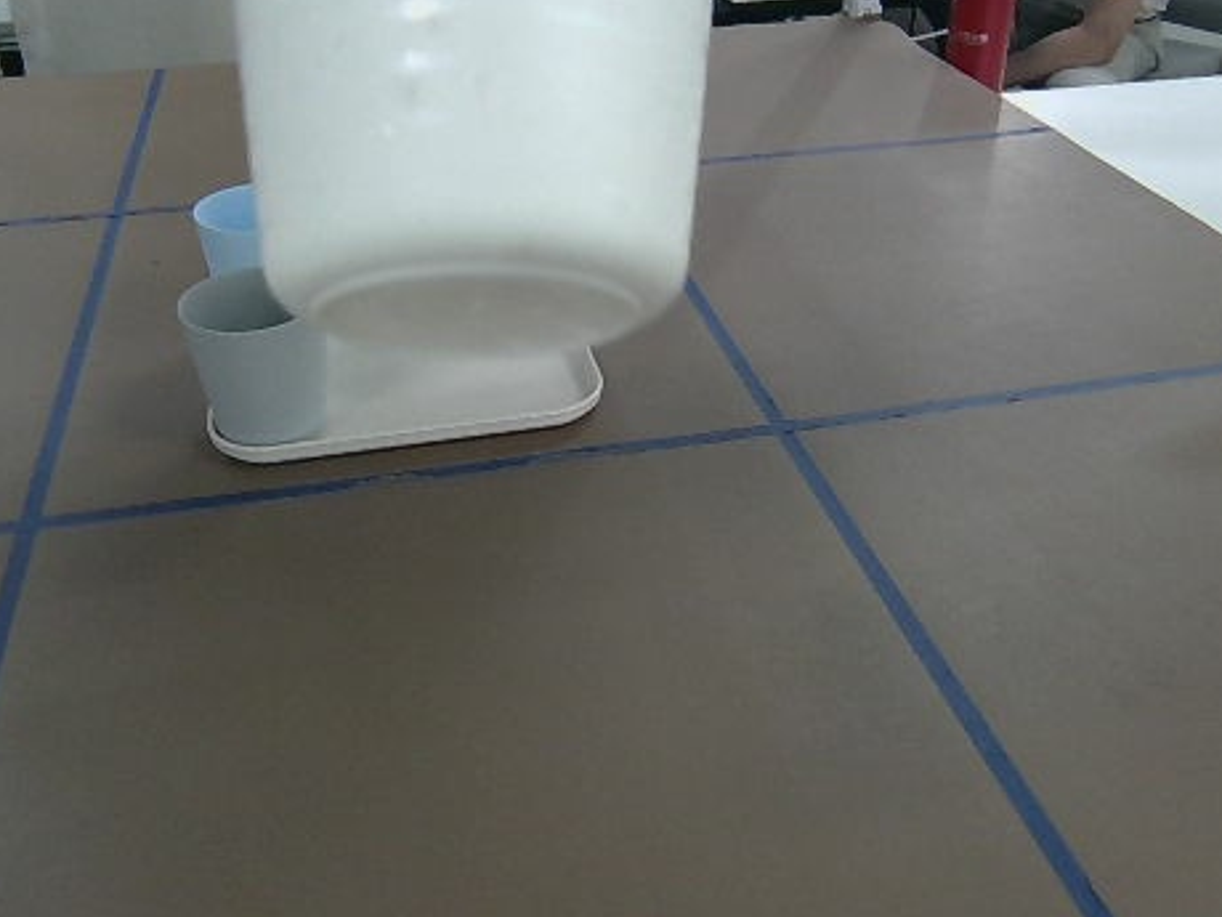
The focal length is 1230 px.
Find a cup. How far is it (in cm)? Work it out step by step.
Location: (259, 360)
Endpoints: (233, 271), (289, 440)
Size in the image = √((289 - 233)² + (440 - 271)²) = 178 px
Real size ≈ 9.7 cm
Distance = focal length × real size / size in the image = 1230 × 9.7 / 178 = 67.0 cm
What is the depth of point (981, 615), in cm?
55.2
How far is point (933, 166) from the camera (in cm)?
102.8
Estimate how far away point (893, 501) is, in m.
0.63
